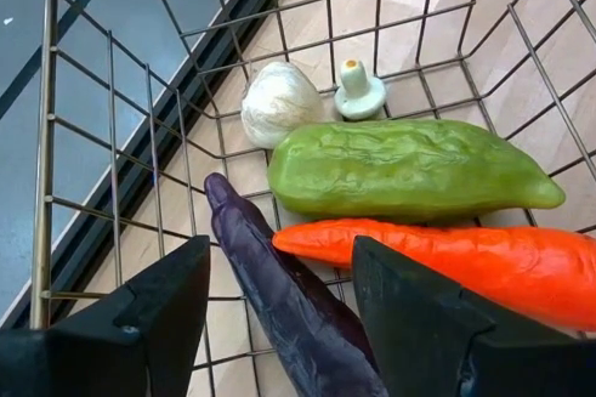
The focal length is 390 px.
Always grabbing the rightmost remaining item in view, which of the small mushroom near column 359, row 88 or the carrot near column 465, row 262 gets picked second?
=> the small mushroom
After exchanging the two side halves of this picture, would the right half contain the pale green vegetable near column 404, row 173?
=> no
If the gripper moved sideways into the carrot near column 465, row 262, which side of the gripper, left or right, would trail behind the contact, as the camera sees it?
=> left
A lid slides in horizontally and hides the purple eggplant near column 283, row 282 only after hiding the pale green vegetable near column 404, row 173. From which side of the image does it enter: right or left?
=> right
